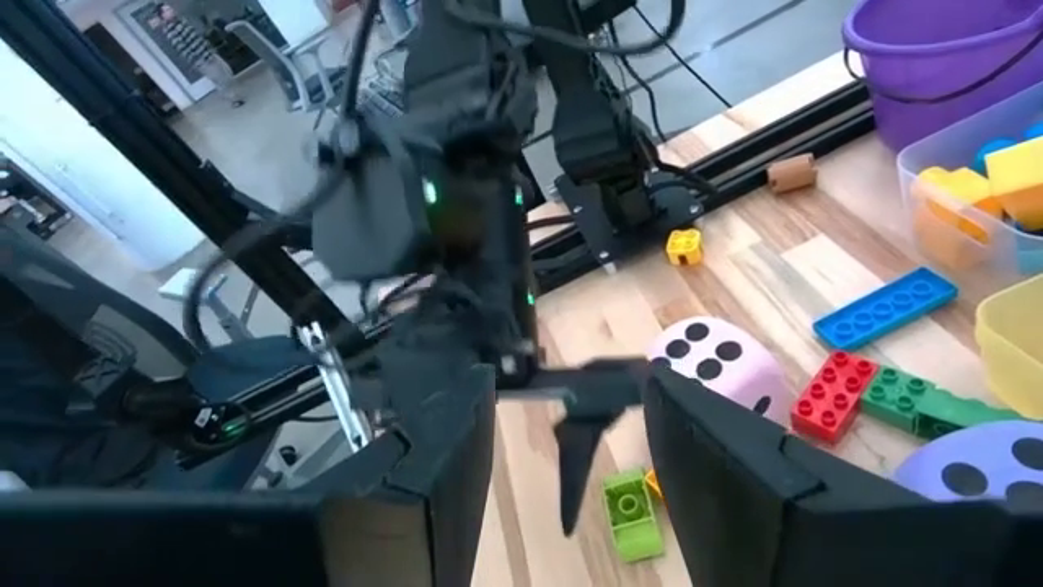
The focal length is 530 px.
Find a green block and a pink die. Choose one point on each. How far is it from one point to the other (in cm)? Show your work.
Green block: pixel (628, 503), depth ≈ 38.2 cm
Pink die: pixel (704, 348), depth ≈ 36.6 cm
Offset in the image plane ≈ 12.4 cm
Depth offset = 38.2 - 36.6 = 1.6 cm
Distance = sqrt(offset in the image plane^2 + depth offset^2) = sqrt(12.4^2 + 1.6^2) = 12.5 cm
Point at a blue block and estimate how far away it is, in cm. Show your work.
Position in the image: (921, 292)
Opposite edges: (825, 340), (946, 279)
Size in the image = sqrt((946 - 825)^2 + (340 - 279)^2) = 136 px
Real size ≈ 10.0 cm
Depth = focal length * real size / size in the image = 530 * 10.0 / 136 = 39.0 cm
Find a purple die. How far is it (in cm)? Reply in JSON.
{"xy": [980, 463], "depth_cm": 25.4}
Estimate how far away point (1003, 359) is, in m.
0.31
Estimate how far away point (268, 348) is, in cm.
138.4
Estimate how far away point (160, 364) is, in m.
1.43
